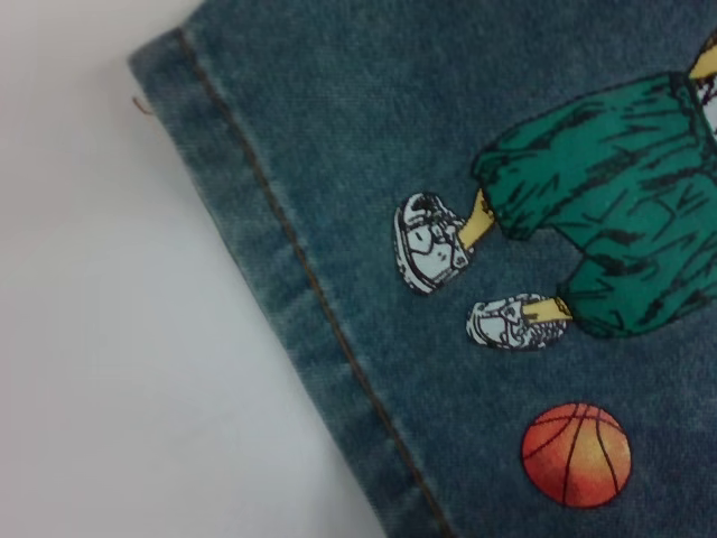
Query: Estimate how far from the lens the surface at 364,285 is. Use centimetres.
Result: 18.1
Query: what is distance of the surface at 117,239 to the camera
Use centimetres.
Result: 18.9
Query: What distance separates the surface at 300,398 from the camera, in centimetres?
Result: 18.7
Query: Find the depth of the surface at 645,471. Use centimetres.
Result: 17.3
Query: Find the distance between the surface at 412,428 and the camera. Use centimetres.
Result: 18.2
Query: What is the distance between the camera and the surface at 335,133, in centimetres?
Result: 17.9
